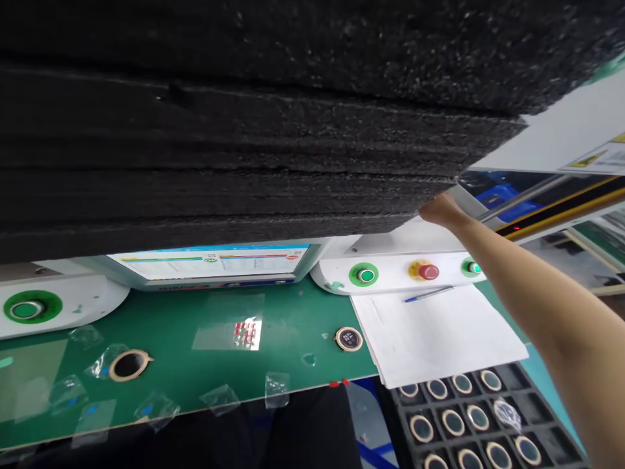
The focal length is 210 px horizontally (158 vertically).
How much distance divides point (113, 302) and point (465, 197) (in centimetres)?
77.6

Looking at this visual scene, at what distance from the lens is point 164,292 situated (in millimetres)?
337

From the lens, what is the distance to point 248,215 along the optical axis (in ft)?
0.386

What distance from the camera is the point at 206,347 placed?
303mm

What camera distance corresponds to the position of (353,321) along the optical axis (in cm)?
39.2

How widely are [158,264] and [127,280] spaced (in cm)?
8.7

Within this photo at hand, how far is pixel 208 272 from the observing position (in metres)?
0.285

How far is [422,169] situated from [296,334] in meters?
0.368

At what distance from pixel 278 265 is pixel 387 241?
0.231 metres

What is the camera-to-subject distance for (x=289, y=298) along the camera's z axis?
1.284ft

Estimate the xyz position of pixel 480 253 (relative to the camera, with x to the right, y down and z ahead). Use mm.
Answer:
(225, 35, 310)

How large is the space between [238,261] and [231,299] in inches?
5.94

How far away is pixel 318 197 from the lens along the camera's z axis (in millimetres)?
118

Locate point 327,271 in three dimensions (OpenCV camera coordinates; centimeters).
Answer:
(2.3, 8.7, 37.0)

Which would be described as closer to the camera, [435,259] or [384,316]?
[384,316]

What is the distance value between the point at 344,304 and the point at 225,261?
0.265 m

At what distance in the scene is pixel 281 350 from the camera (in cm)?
32.9

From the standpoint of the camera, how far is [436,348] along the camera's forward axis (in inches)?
15.56

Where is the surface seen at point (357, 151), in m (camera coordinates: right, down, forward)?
(0.019, -0.047, 0.092)
